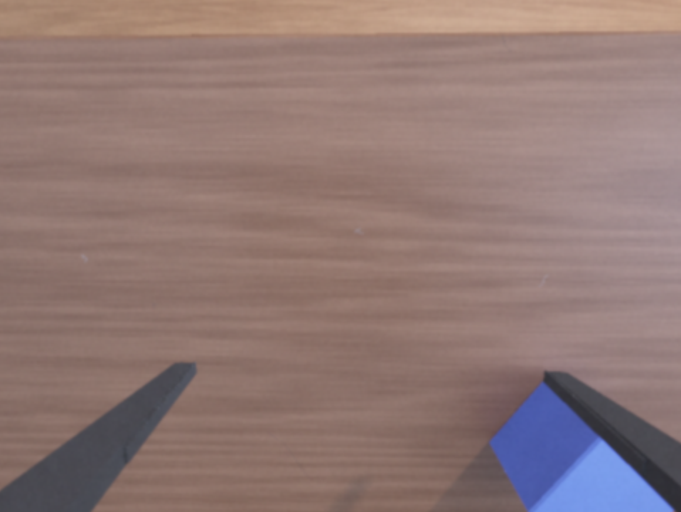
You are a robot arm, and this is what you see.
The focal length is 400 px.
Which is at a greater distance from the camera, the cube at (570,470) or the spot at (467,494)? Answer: spot at (467,494)
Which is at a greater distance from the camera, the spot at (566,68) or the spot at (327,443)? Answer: spot at (327,443)
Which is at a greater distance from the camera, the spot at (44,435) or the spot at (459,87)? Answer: spot at (44,435)
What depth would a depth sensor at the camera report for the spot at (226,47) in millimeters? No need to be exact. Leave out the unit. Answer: 149
